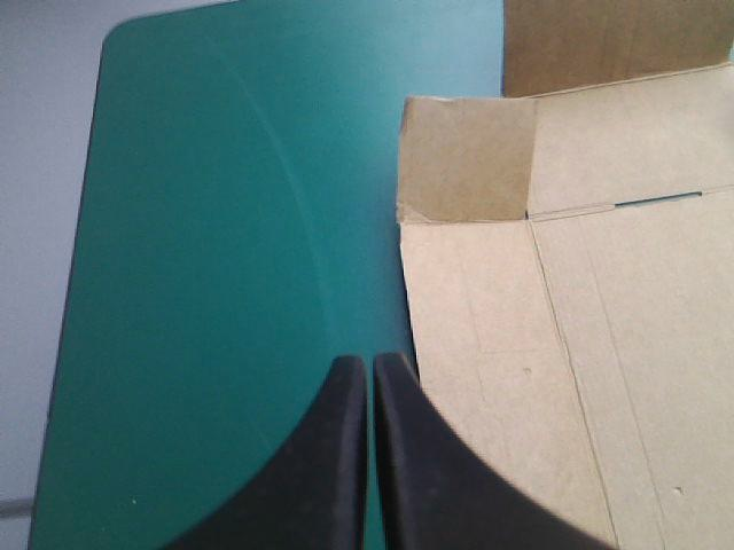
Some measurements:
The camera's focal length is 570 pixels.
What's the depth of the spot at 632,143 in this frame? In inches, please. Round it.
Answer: 16 inches.
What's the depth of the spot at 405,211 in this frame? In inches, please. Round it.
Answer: 16 inches.
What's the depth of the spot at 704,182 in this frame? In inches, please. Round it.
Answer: 16 inches.
